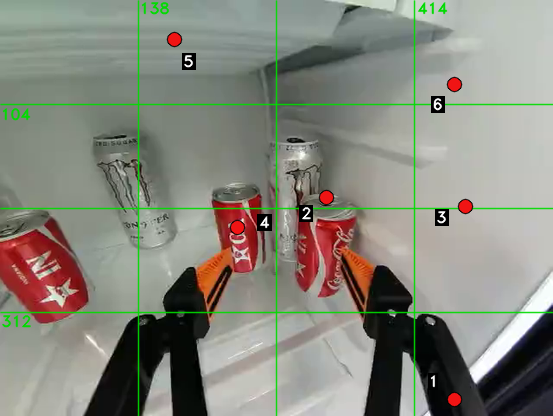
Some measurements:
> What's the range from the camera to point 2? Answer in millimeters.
218 mm
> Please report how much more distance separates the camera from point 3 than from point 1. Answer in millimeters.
54 mm
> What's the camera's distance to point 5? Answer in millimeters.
114 mm
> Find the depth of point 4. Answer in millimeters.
230 mm
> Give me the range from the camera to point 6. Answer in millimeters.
121 mm
